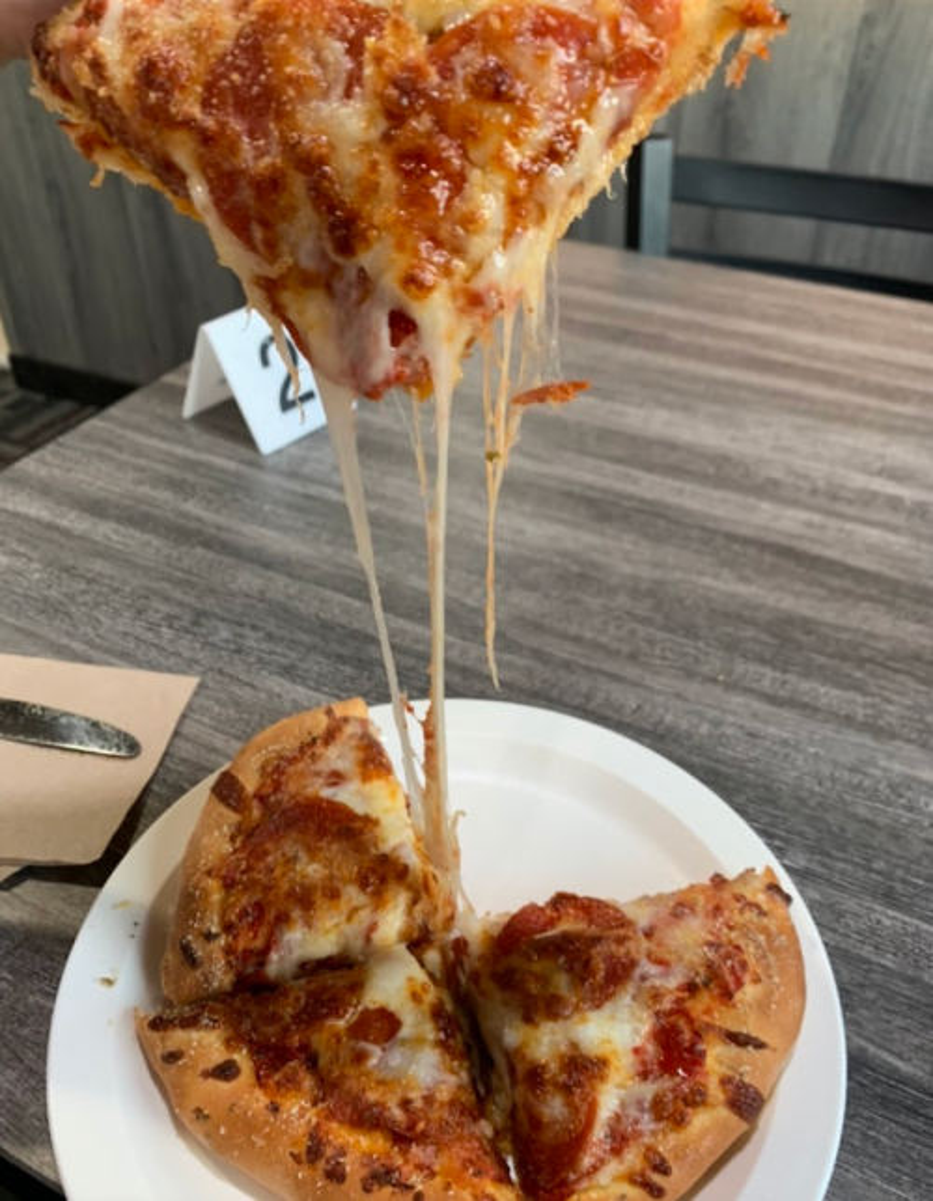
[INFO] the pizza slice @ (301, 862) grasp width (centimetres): 9
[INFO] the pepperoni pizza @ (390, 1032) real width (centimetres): 17
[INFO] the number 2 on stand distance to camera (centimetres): 75
